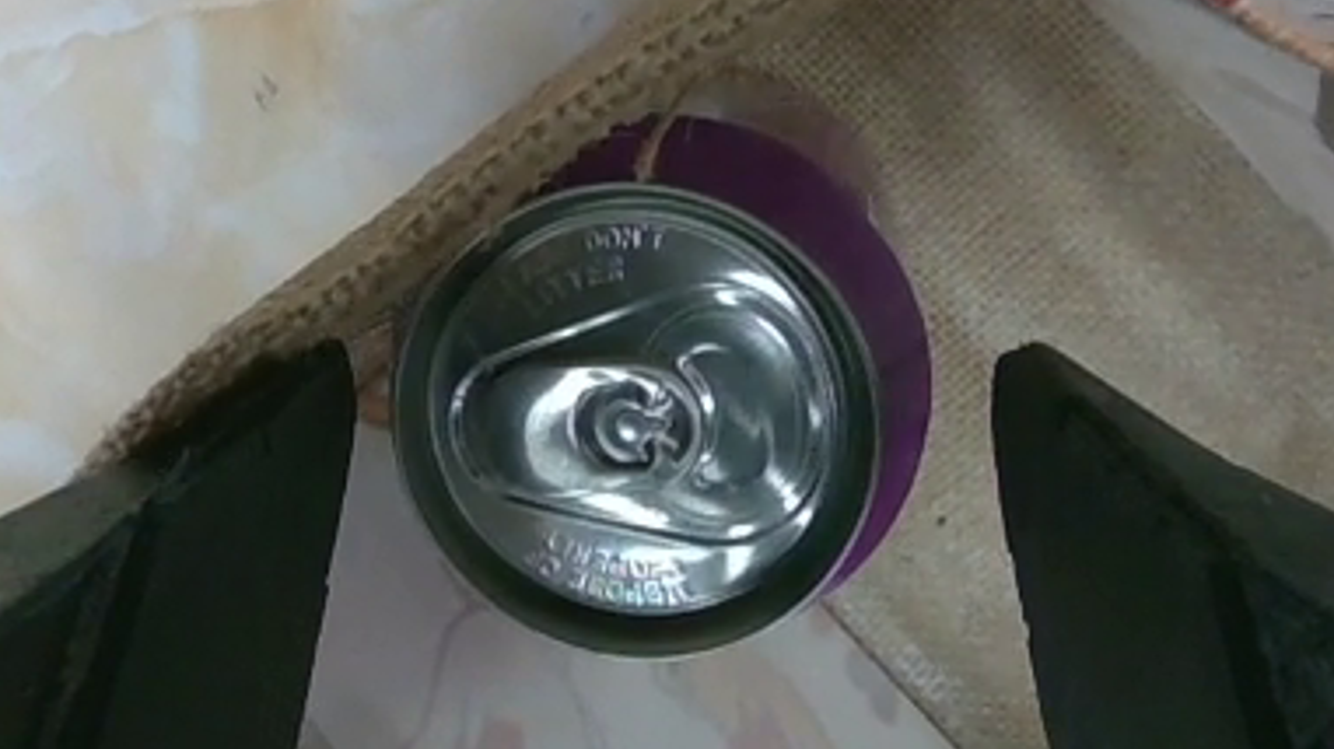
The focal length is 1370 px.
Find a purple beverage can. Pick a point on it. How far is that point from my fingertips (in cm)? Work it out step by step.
Where the fingertips would meet: at (674, 381), depth ≈ 14.9 cm
Purple beverage can: at (659, 386), depth ≈ 14.4 cm
Ahead = object depth - fingertip depth = 14.4 - 14.9 = -0.5 cm
Right of the fingertips ≈ -0.2 cm
Down from the fingertips ≈ 0.0 cm
Total distance = √(ahead² + right² + down²) = √((-0.5)² + (-0.2)² + 0.0²) = 0.5 cm
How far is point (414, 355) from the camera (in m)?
0.149
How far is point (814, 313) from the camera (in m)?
0.143
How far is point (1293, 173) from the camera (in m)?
0.235
